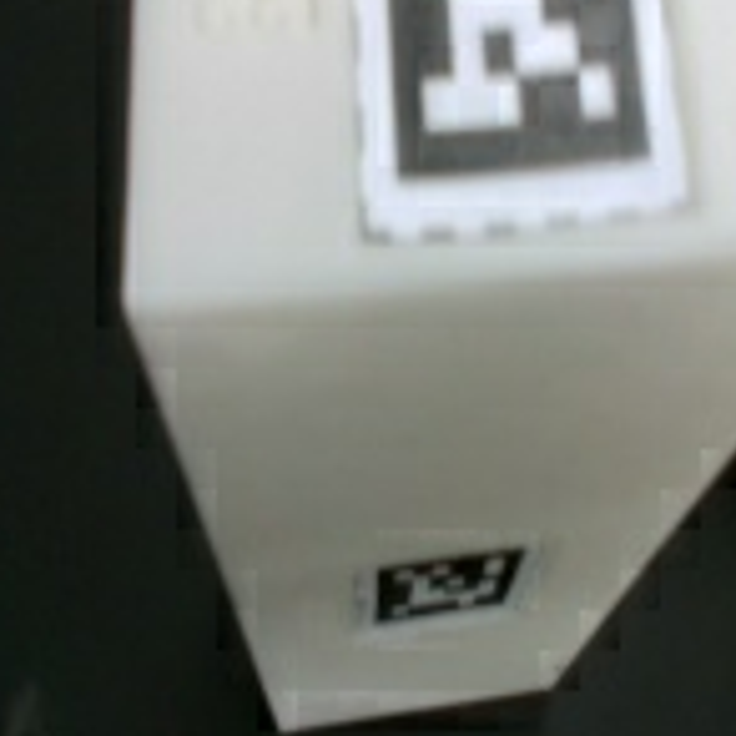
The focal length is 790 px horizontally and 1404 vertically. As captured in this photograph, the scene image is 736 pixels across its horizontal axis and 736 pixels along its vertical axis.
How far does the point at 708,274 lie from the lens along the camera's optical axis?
0.06m

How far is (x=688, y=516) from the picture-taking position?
0.574ft

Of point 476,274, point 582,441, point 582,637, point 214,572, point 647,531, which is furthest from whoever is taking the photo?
point 214,572

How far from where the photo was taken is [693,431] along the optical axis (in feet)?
0.26

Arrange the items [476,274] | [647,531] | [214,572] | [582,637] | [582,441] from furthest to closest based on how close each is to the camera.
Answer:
[214,572]
[582,637]
[647,531]
[582,441]
[476,274]

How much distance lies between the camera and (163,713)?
0.17m

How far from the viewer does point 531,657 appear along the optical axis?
14.5 cm

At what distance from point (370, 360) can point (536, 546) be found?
46 millimetres

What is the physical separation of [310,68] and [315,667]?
82 mm

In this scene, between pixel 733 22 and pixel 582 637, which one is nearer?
pixel 733 22

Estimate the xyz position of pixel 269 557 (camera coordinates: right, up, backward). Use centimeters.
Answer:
(-1.1, -1.2, -9.2)

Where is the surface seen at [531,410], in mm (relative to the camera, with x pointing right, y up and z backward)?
(15, -2, -73)

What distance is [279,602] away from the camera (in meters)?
0.10

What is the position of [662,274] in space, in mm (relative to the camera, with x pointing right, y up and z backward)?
(22, 4, -59)

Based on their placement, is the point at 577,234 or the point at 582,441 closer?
the point at 577,234

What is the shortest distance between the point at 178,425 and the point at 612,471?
46 millimetres

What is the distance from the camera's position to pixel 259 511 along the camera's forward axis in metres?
0.08

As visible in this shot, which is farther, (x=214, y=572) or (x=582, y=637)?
(x=214, y=572)

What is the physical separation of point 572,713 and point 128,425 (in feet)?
0.34

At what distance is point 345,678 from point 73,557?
0.221ft

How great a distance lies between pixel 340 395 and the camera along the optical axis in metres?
0.07

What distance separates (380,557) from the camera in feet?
0.32

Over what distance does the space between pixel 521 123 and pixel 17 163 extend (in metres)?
0.16
